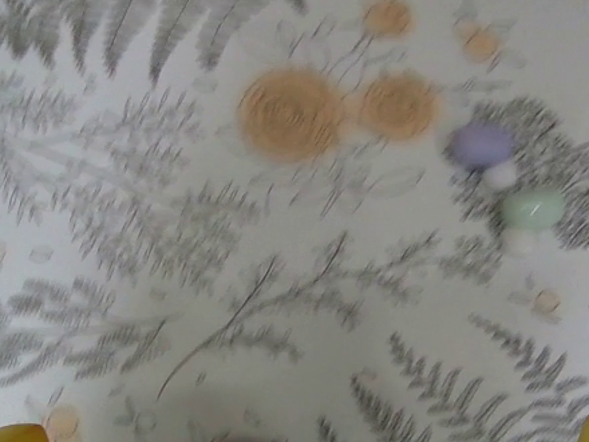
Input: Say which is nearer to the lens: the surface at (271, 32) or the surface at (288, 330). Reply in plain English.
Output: The surface at (288, 330), I think.
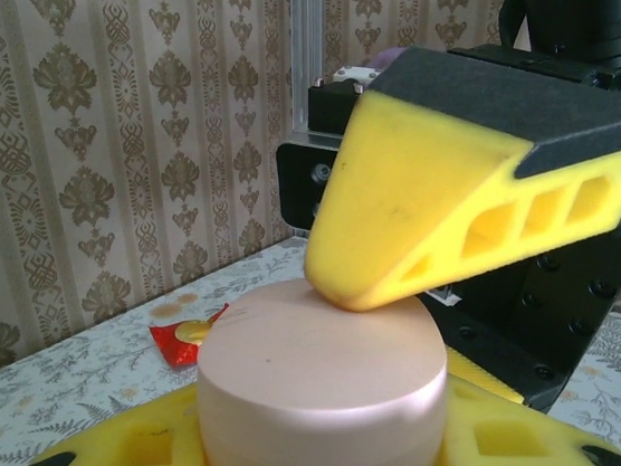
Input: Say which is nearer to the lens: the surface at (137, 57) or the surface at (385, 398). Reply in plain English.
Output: The surface at (385, 398), I think.
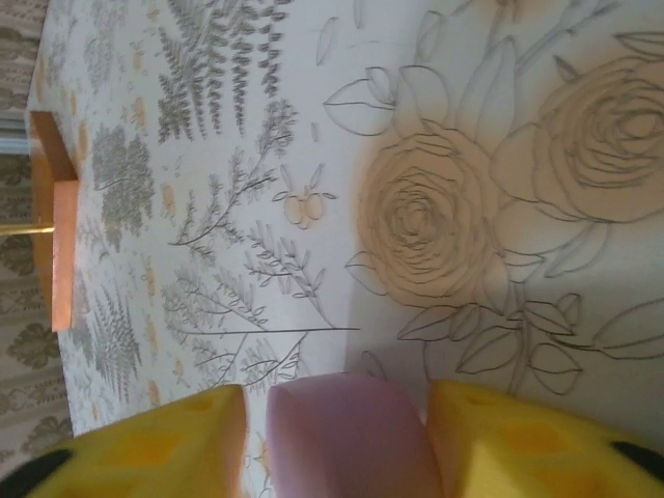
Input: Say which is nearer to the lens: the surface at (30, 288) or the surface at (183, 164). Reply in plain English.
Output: The surface at (183, 164), I think.
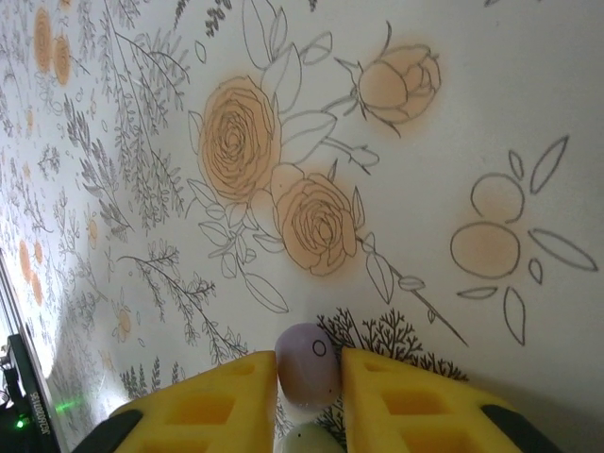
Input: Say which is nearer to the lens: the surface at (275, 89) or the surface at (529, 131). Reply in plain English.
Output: The surface at (529, 131), I think.
